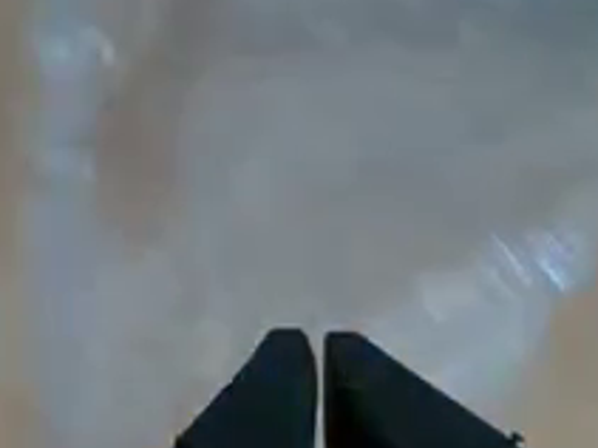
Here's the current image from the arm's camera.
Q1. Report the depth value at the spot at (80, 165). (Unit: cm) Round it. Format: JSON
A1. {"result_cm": 22}

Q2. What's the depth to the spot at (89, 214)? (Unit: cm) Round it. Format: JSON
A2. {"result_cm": 22}

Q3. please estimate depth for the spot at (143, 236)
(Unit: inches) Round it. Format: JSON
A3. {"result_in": 9}

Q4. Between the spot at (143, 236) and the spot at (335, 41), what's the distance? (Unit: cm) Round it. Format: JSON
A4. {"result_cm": 7}

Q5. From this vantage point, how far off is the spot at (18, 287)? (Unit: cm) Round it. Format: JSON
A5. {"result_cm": 21}

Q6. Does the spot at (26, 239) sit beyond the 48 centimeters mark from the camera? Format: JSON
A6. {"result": false}

